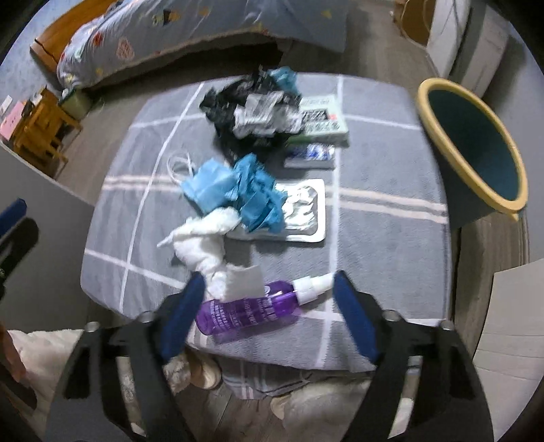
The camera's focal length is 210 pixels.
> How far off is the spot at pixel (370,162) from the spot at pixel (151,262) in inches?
The spot at pixel (151,262) and the spot at pixel (370,162) are 11.3 inches apart.
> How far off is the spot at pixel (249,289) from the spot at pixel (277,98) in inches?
The spot at pixel (277,98) and the spot at pixel (249,289) are 7.6 inches apart.
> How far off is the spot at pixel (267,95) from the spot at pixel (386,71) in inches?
The spot at pixel (386,71) and the spot at pixel (267,95) are 31.0 inches apart.
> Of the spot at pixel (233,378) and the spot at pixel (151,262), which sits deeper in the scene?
Of the spot at pixel (233,378) and the spot at pixel (151,262), the camera is farther from the spot at pixel (233,378).
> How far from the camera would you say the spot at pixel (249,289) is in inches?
Measured from the camera, the spot at pixel (249,289) is 5.4 inches away.
